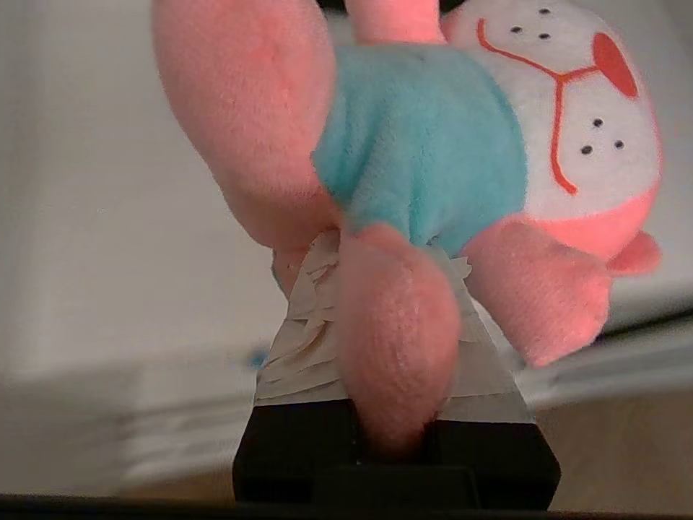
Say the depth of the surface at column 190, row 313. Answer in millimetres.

Approx. 383 mm.

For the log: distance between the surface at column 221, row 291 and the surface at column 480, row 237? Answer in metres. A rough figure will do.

Approx. 0.29 m.

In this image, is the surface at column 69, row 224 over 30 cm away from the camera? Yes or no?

Yes.

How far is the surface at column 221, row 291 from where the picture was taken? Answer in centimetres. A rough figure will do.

Approx. 40 cm.

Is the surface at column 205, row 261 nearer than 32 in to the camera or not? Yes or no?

Yes.

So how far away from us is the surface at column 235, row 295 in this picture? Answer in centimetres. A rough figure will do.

Approx. 40 cm.

